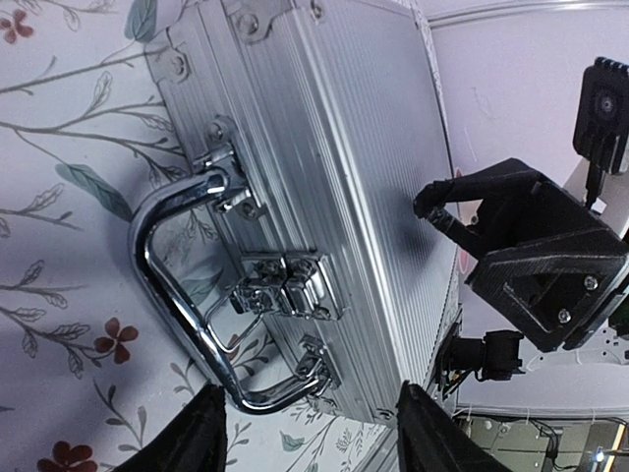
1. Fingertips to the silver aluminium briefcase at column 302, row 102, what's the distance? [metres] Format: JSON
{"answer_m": 0.087}
